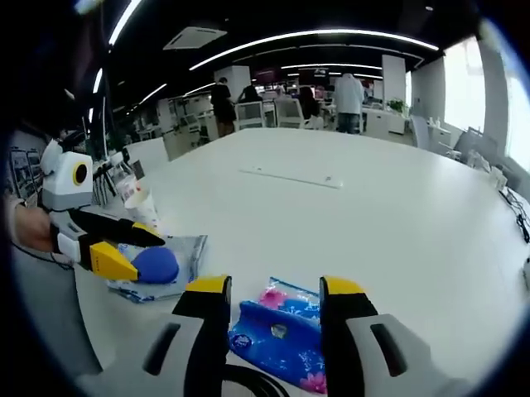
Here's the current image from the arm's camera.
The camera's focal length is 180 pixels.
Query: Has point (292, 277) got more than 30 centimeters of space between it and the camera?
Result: No
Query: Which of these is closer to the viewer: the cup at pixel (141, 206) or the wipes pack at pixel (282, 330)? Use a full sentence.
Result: For the cup at pixel (141, 206) versus the wipes pack at pixel (282, 330), closer to the camera is the wipes pack.
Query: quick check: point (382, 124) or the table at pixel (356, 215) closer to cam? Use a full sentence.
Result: From the camera's viewpoint, the closer of point (382, 124) and the table at pixel (356, 215) is the table at pixel (356, 215).
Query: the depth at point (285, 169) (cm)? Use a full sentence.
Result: The distance between the lens and point (285, 169) is 48.6 centimeters.
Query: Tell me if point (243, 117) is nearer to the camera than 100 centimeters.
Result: No
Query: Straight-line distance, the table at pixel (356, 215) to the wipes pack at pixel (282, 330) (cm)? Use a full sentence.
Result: The direct distance between the table at pixel (356, 215) and the wipes pack at pixel (282, 330) works out to 23.7 centimeters.
